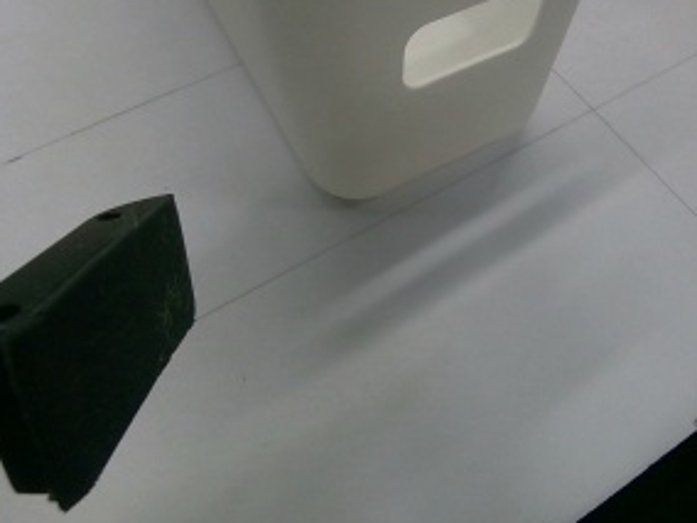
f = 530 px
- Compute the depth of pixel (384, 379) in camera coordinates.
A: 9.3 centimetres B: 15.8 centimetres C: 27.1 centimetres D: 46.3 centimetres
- B
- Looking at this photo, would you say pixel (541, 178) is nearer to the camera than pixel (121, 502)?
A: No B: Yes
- A
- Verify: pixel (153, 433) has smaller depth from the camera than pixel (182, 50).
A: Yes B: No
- A
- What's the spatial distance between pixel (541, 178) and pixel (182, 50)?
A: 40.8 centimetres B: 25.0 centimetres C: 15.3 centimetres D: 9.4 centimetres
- C
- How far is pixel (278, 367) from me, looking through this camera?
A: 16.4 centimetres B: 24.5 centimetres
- A
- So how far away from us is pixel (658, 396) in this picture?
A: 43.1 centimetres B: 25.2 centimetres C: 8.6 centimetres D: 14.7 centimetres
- D
